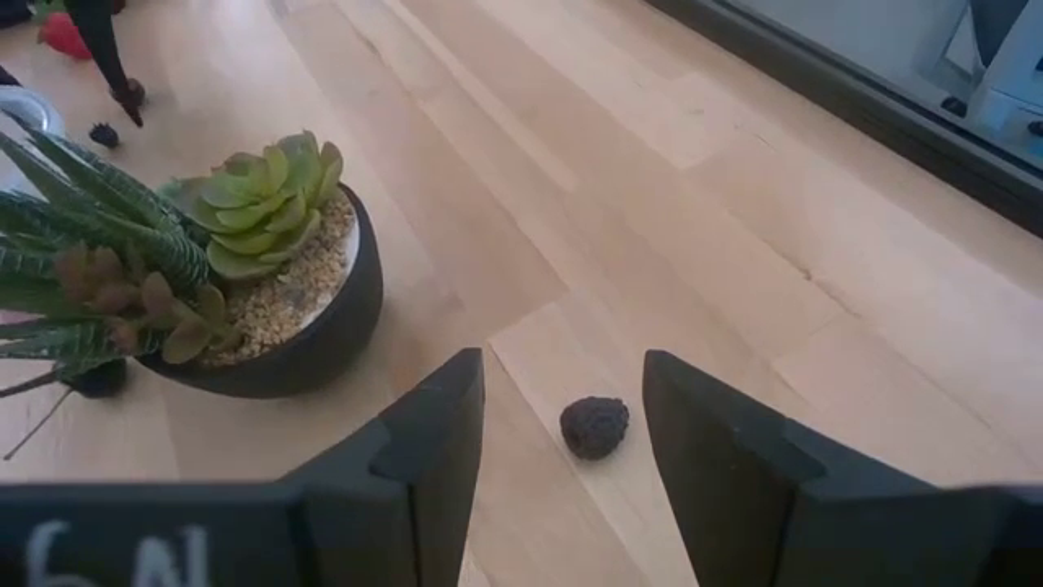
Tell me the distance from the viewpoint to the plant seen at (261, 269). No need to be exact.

19 centimeters

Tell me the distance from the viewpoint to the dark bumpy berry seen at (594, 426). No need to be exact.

20 centimeters

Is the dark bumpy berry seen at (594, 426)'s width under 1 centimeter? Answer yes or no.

no

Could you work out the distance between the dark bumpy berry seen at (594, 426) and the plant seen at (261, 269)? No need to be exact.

14 centimeters

